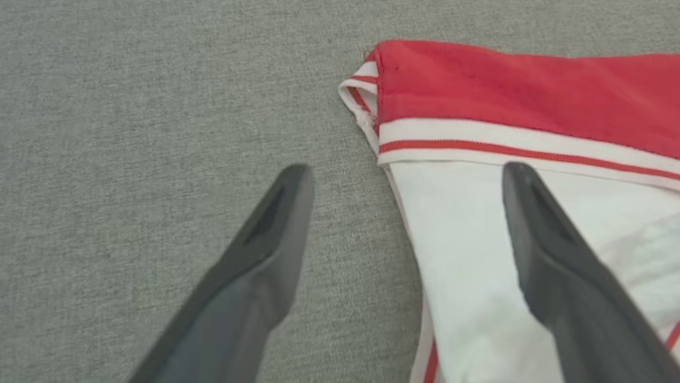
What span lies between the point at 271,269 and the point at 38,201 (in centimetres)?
15.4

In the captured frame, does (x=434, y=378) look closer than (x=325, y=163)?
Yes

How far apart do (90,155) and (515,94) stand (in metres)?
0.172

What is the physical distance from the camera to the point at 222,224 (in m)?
0.187

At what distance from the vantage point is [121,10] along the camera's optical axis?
0.765 ft

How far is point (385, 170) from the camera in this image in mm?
188

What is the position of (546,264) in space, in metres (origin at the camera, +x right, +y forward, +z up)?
(0.034, 0.078, -0.012)

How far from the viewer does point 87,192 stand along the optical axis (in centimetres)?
19.4

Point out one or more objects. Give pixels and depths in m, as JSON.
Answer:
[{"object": "sleeve", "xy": [488, 272], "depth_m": 0.155}]

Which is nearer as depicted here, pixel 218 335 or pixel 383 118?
pixel 218 335

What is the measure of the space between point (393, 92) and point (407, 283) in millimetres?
74

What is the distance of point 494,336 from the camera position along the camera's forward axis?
5.68 inches

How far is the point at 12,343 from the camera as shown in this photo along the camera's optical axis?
0.174m

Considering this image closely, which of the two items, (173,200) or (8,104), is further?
(8,104)

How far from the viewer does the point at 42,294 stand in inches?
7.08

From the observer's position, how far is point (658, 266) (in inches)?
5.68

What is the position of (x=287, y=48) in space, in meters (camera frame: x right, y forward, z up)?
(-0.023, 0.219, 0.066)

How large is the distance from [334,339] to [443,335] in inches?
1.66
